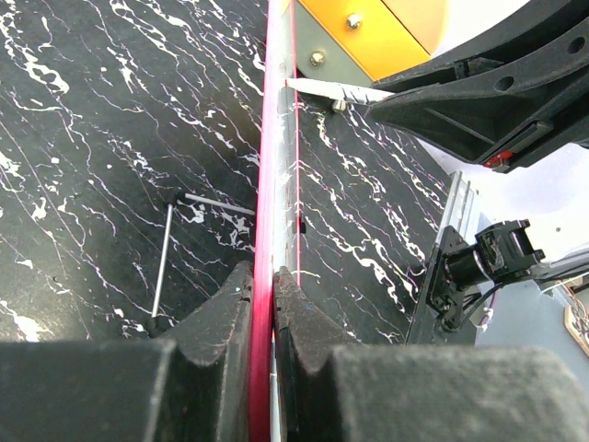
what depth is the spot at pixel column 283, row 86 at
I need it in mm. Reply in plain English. In this image, the depth of the spot at pixel column 283, row 86 is roughly 178mm.
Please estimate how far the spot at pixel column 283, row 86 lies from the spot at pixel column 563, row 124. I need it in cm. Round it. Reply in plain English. Measured point to point, the spot at pixel column 283, row 86 and the spot at pixel column 563, row 124 are 16cm apart.
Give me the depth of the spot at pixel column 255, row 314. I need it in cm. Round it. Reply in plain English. Measured from the camera, the spot at pixel column 255, row 314 is 11cm away.
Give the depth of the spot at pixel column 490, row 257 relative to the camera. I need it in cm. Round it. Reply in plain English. In camera coordinates, the spot at pixel column 490, row 257 has a depth of 60cm.
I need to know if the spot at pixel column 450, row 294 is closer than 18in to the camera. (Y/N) N
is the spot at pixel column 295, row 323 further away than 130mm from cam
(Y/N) N
